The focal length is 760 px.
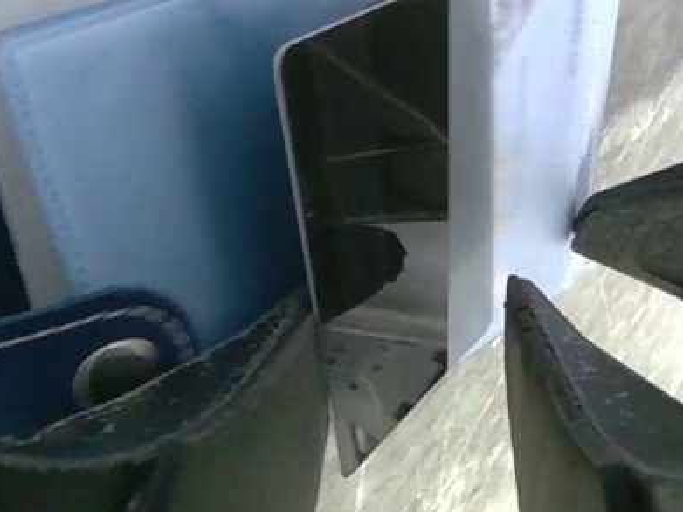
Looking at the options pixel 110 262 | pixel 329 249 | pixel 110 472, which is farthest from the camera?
pixel 329 249

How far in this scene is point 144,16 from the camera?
0.099 metres

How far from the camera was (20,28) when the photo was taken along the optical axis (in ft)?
0.295

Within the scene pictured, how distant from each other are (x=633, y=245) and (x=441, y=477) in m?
0.094

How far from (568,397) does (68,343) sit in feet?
0.205

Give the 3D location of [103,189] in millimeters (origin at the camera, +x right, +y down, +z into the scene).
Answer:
(-31, -9, 104)

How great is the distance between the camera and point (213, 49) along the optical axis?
4.25 inches

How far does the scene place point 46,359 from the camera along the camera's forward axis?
0.101 metres

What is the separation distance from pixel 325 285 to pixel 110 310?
3.8 cm

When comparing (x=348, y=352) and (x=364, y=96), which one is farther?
(x=348, y=352)

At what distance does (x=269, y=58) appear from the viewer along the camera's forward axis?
0.379 ft

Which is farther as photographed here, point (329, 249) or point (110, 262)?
point (329, 249)

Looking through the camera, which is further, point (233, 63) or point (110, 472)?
point (233, 63)

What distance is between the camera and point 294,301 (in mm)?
126

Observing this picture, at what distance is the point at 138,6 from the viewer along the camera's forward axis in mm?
98

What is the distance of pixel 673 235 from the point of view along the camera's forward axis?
0.546ft

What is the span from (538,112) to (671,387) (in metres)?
0.248

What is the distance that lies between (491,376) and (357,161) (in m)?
0.120

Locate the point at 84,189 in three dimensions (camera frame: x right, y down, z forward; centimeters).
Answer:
(-3.2, -0.9, 10.2)

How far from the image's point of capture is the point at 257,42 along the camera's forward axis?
11.3 centimetres

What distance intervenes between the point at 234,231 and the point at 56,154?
1.27 inches

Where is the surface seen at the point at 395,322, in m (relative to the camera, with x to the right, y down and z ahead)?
(0.011, 0.013, 0.149)

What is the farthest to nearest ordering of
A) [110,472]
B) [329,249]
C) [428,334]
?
[428,334]
[329,249]
[110,472]
